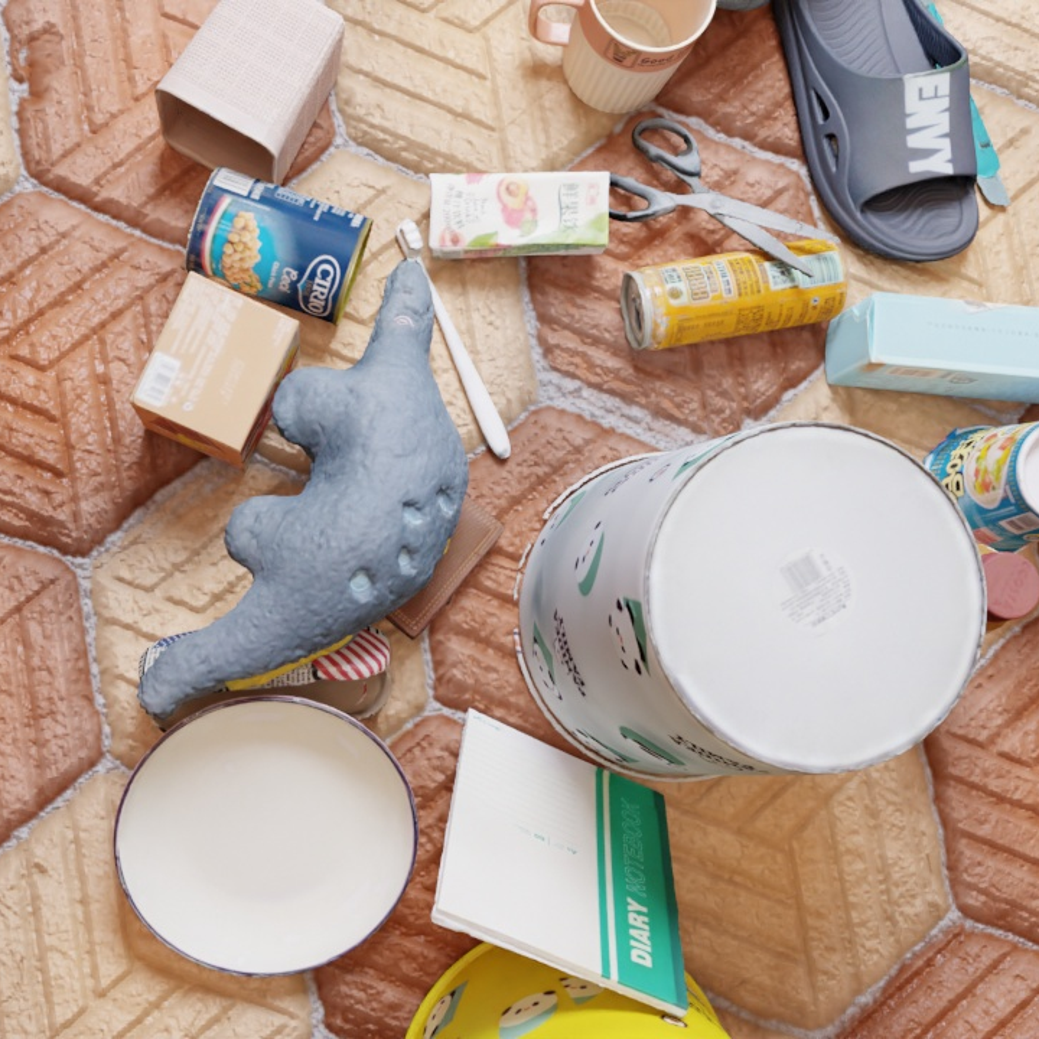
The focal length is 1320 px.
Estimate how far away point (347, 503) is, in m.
0.792
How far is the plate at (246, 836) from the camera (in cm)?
85.0
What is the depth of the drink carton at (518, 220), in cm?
91.2
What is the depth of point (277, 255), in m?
0.850
